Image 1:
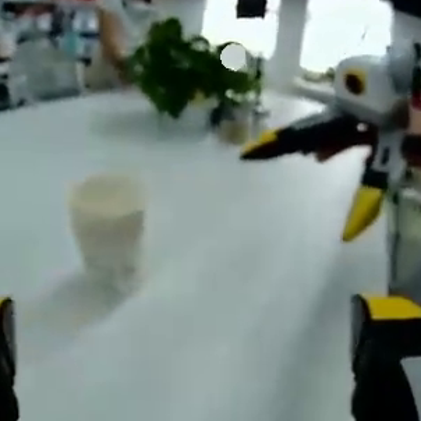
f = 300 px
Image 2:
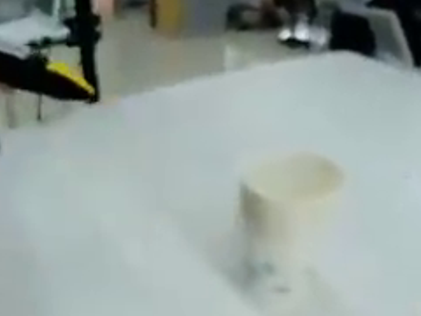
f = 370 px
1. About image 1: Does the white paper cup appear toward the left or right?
Left.
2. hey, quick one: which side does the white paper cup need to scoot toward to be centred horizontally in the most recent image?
Left.
